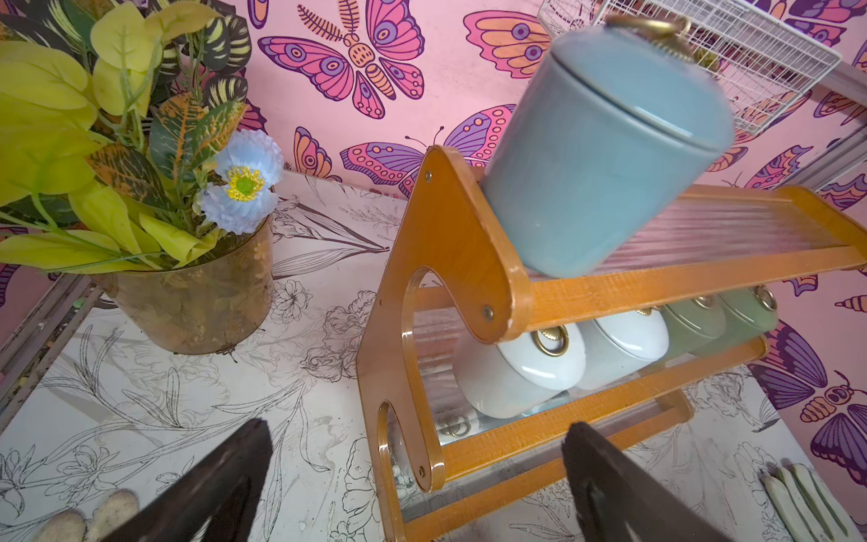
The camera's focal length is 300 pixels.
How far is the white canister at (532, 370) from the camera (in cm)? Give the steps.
Physical size ≈ 9.3 cm
Opposite edges: (455, 378), (584, 366)
Size in the image = √((584 - 455)² + (378 - 366)²) = 130 px
Distance from the camera = focal length · physical size / size in the image = 300 · 9.3 / 130 = 21.5 cm
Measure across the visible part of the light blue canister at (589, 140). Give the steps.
Physical size ≈ 6.9 cm
Opposite edges: (531, 80), (658, 212)
Size in the image = √((658 - 531)² + (212 - 80)²) = 183 px
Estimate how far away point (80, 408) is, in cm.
29.2
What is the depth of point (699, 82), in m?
0.101
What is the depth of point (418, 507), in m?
0.327
